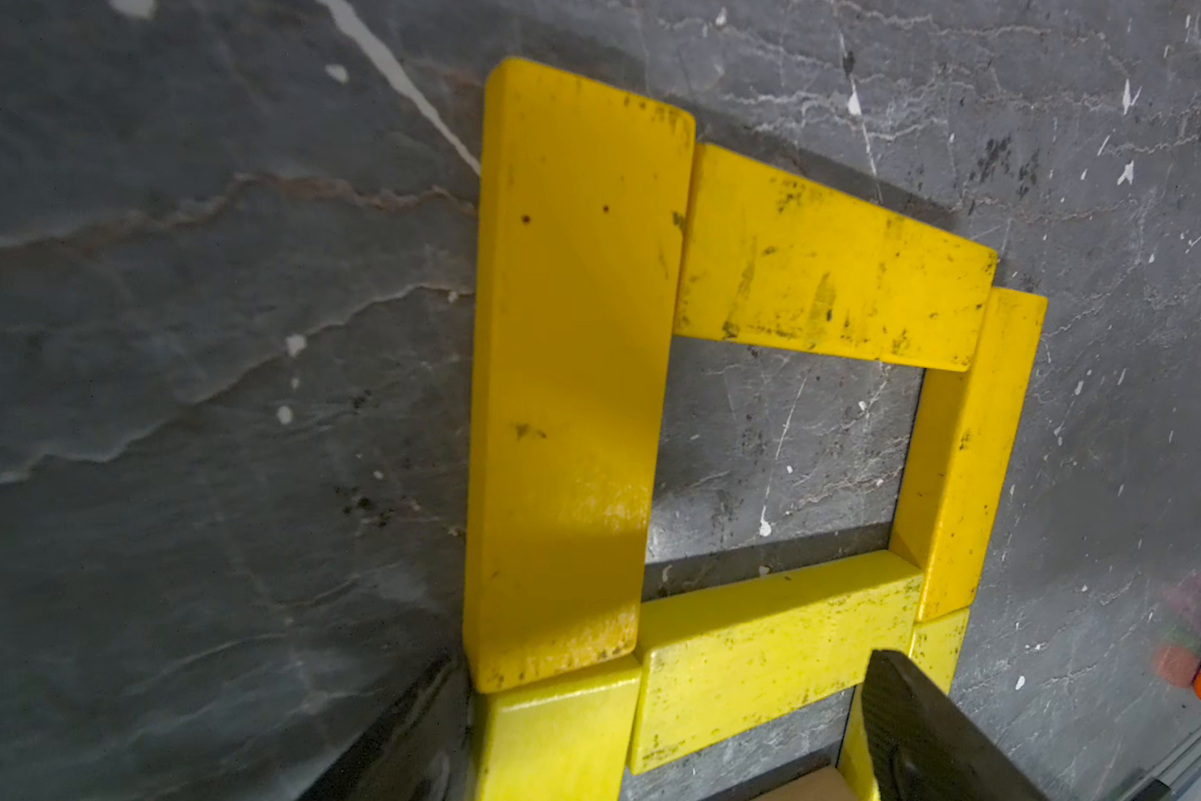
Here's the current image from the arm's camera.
Question: open gripper how much for the yellow block seen at (586,148)? Answer in inches. Tell me briefly.
Answer: 1.2 inches

Question: longest dimension the yellow block seen at (586,148)
Answer in inches. Tell me briefly.
Answer: Probably 3.5 inches.

